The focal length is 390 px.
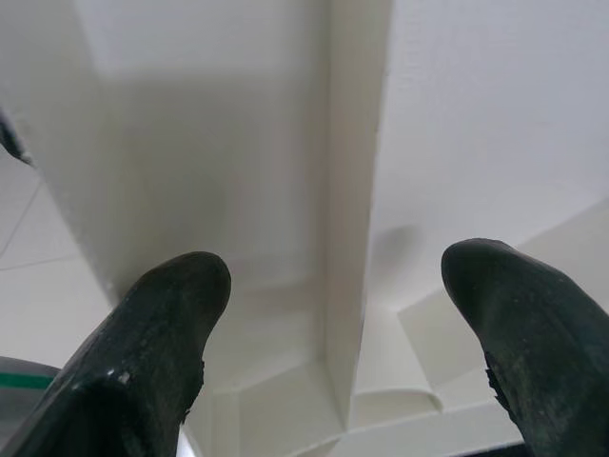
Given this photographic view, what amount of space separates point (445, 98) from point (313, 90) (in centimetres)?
3.2

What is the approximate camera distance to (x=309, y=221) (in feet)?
0.37

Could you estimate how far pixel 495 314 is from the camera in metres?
0.08

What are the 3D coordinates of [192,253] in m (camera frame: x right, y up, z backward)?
(-0.025, -0.007, -0.085)

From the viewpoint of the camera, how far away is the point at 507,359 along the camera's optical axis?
2.96 inches

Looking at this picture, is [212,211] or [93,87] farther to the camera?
[212,211]

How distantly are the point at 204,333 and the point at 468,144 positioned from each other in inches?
3.32

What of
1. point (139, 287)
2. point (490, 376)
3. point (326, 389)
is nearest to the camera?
point (139, 287)

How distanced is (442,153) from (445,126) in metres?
0.01

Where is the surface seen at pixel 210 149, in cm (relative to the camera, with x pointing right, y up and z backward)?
(-2.2, 1.8, -9.1)

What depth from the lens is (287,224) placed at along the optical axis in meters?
0.11

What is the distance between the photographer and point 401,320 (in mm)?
150

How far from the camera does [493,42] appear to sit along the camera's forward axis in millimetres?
84

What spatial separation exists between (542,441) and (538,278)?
2.7cm

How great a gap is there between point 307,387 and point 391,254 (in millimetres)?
74

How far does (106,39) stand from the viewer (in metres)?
0.07

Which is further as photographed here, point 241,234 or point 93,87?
point 241,234

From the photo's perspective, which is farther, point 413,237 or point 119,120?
point 413,237

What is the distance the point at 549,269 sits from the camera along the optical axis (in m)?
0.07

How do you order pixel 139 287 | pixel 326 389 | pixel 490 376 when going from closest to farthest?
pixel 139 287 → pixel 490 376 → pixel 326 389

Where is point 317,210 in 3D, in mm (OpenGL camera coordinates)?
(4, 4, -110)

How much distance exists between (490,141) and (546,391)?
6.9 centimetres

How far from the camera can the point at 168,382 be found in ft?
0.22
